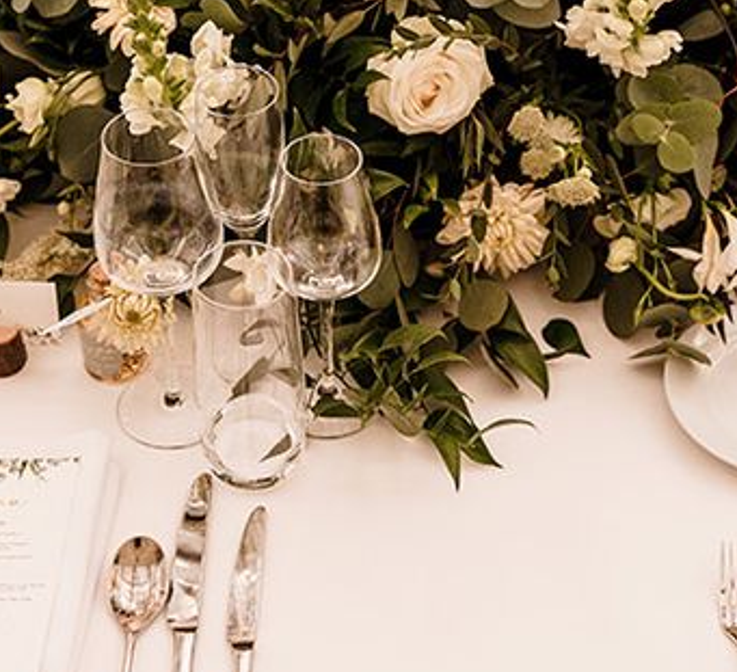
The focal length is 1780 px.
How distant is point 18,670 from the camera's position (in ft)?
4.23

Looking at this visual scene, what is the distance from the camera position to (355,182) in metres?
1.30

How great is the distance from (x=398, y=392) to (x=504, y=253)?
14cm

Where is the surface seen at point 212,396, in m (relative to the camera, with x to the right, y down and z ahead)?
(-0.12, 0.05, 1.43)

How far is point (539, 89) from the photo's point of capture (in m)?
1.49

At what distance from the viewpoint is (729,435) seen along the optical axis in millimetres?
1445

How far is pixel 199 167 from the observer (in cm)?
134

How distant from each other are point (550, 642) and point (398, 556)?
0.14 m

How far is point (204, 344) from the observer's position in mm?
1361

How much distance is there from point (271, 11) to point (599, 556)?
1.72 ft

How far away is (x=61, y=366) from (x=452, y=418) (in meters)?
0.34

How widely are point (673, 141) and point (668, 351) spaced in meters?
0.18

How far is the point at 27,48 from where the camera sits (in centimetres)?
155

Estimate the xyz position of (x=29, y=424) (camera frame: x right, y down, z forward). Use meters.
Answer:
(-0.28, 0.07, 1.48)

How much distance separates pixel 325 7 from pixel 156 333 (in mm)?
318

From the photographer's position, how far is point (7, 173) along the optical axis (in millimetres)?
1588

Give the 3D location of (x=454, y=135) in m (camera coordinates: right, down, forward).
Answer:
(0.07, -0.17, 1.48)

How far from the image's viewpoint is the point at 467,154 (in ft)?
4.74
